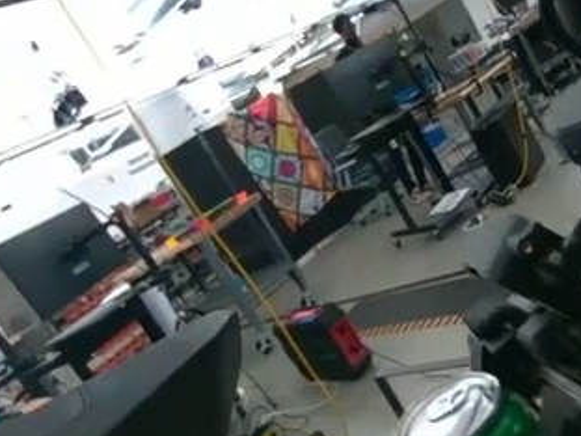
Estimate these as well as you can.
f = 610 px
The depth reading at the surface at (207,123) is 17 feet.
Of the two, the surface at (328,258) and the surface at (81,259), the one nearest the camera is the surface at (81,259).
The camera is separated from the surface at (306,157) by 18 feet.
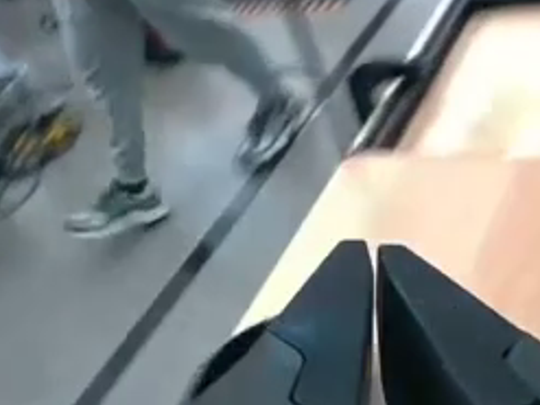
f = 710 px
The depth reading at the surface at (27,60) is 12 feet.
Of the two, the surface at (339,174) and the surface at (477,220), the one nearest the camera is the surface at (477,220).
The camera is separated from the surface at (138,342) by 6 feet.
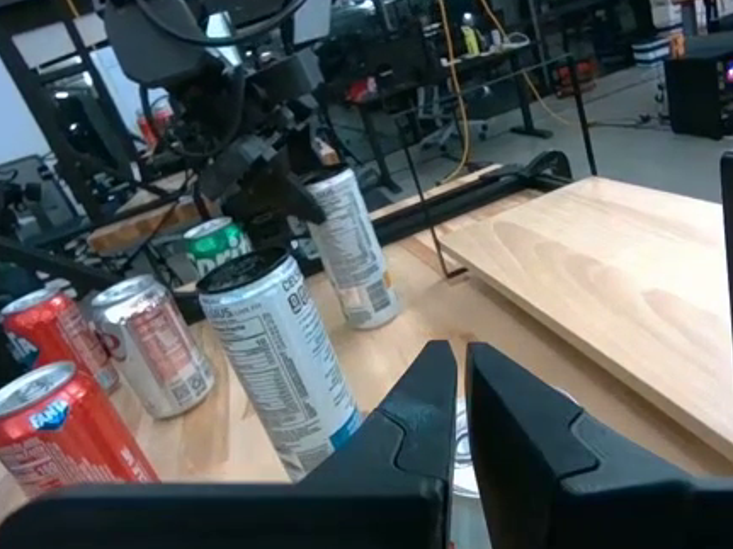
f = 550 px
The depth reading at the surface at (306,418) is 1 foot.
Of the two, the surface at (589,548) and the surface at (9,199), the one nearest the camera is the surface at (589,548).
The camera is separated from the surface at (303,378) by 1 foot.
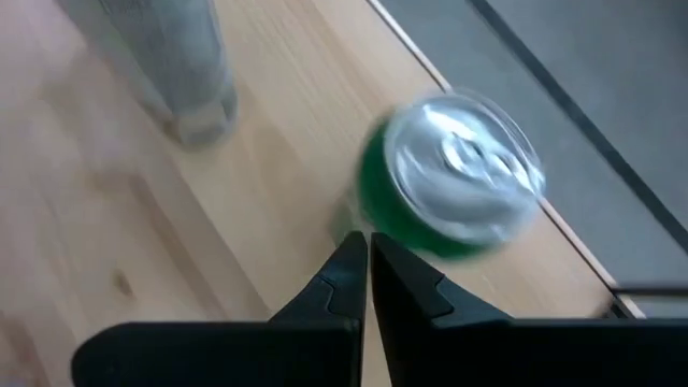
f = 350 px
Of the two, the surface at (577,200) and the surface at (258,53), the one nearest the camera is the surface at (258,53).
